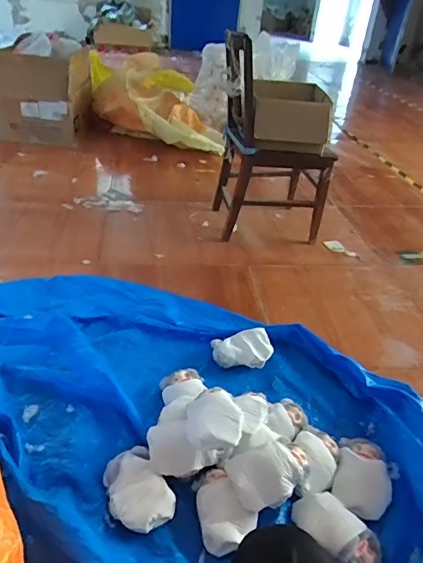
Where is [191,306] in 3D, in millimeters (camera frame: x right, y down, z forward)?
(-68, 85, 1492)

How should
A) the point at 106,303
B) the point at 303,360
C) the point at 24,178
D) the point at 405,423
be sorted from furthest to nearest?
the point at 24,178, the point at 106,303, the point at 303,360, the point at 405,423

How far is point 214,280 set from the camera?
170.0 cm

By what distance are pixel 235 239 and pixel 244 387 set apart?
86.9 centimetres

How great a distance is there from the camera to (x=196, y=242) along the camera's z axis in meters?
1.889

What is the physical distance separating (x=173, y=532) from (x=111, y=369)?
0.450m

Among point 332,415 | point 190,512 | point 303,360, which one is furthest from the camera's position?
point 303,360

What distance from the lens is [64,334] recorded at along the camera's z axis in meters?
1.312

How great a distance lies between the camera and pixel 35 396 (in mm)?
1147

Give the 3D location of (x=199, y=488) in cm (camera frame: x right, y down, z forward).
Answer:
(-2.5, 44.1, 93.7)

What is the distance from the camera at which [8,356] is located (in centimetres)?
123.7

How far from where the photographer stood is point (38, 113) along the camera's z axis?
2418 millimetres

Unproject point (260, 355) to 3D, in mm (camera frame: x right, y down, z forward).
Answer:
(141, 215, 1283)

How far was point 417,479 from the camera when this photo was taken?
0.959 m

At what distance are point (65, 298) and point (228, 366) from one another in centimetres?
56.3

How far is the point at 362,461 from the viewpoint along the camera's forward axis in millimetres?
1025

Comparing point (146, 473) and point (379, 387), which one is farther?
point (379, 387)

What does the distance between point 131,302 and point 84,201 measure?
0.731m

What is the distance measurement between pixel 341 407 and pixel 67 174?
1.784 metres

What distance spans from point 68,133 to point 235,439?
2.095 m

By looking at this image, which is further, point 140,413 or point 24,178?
point 24,178

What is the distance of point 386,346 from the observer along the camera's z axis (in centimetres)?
143.3

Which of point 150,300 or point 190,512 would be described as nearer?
point 190,512
